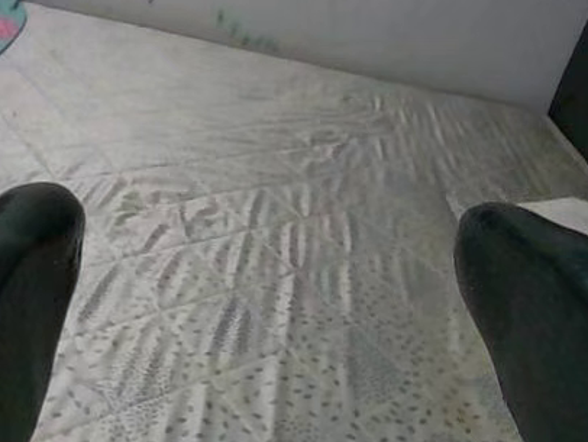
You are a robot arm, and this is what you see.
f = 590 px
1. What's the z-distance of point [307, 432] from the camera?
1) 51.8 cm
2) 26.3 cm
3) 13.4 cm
1
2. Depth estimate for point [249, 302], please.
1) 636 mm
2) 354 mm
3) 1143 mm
1
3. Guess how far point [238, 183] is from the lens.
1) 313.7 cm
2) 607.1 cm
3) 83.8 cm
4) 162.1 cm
3
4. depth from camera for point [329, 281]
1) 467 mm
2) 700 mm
2
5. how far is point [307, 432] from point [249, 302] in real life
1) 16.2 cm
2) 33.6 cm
1
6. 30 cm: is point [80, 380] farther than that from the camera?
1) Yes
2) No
1
